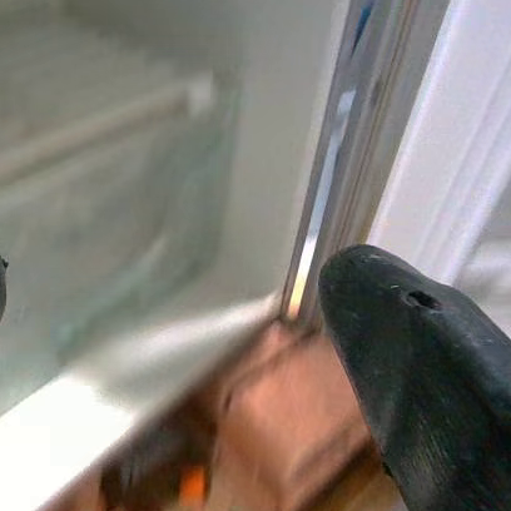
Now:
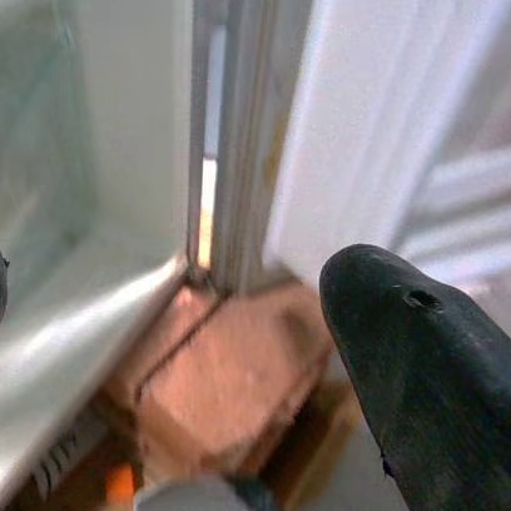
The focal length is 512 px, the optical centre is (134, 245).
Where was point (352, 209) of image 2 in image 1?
hidden
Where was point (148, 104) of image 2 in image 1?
[277, 180]
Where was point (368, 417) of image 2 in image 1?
on the gripper
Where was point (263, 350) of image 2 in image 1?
[334, 380]
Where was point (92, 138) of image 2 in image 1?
[228, 199]
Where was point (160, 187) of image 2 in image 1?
[273, 240]
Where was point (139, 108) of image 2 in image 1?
[270, 182]
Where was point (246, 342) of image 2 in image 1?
[320, 372]
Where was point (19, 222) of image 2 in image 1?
[166, 250]
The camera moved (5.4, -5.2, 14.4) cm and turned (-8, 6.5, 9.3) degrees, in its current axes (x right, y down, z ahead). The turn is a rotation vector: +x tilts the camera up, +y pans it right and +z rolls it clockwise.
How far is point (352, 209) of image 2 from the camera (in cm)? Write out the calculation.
Same point in image 1: hidden, so can't triangulate
Depth ~ 28.7 cm
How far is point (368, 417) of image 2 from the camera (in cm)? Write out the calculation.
Same point in image 1: it moves with the camera, so can't triangulate
Depth ~ 8.7 cm
